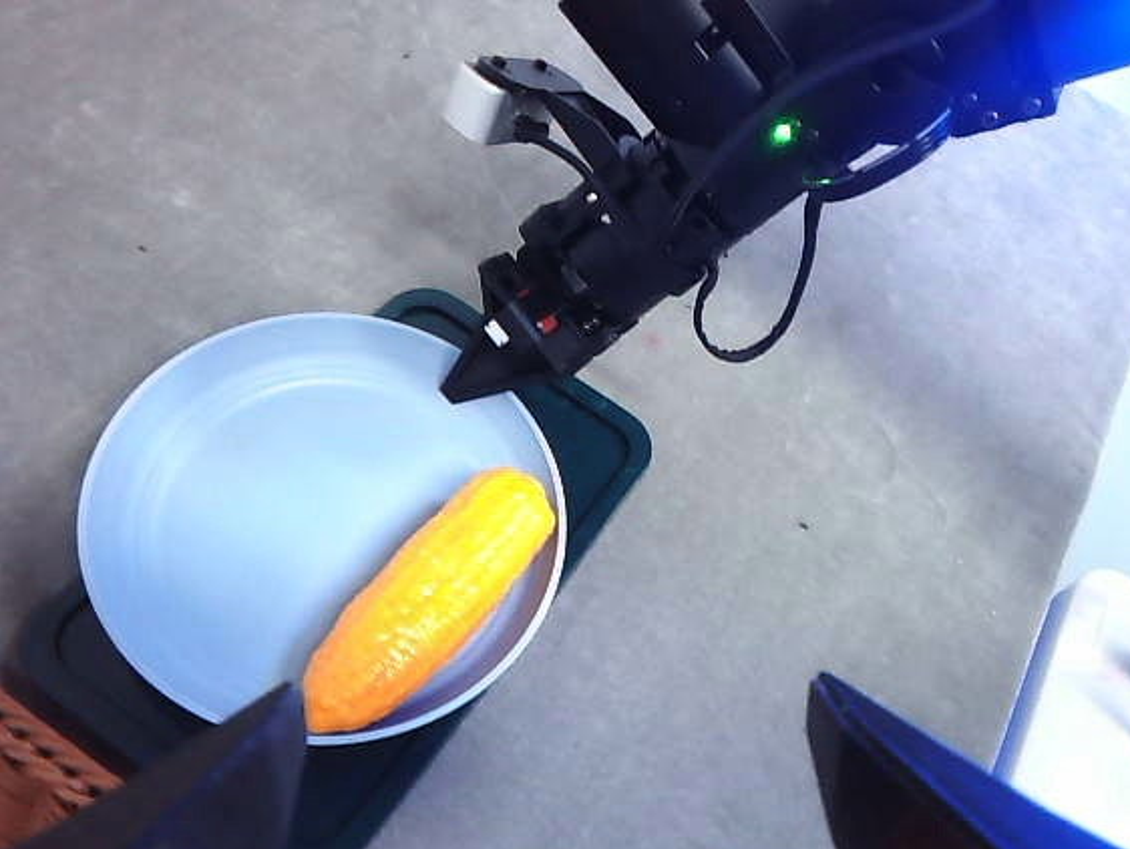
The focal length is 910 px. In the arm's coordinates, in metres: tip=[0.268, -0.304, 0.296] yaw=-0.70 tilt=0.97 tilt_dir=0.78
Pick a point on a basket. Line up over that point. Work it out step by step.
Basket: pixel (3, 775)
Going straight down, the gripper lands: below the image
Error right in the image ≈ -0.157 m
Error up in the image ≈ 0.047 m
Image right, in the arm's axes = (cos(yaw), sin(yaw)) = (cos(-0.70), sin(-0.70)) = (0.765, -0.644)
Image up, in the arm's axes = (-sin(yaw), cos(yaw)) = (0.644, 0.765)
Move = error right × image right + error up × image up = -0.157 × (0.765, -0.644) + 0.047 × (0.644, 0.765) = (-0.090, 0.137) m
New position = tip + move = (0.268, -0.304) + (-0.090, 0.137) = (0.178, -0.167) m
Distance to move = √((-0.090)² + 0.137²) = 0.164 m
Lined up before the move (within 0.02 m)? 0.164 ≥ 0.02, so no
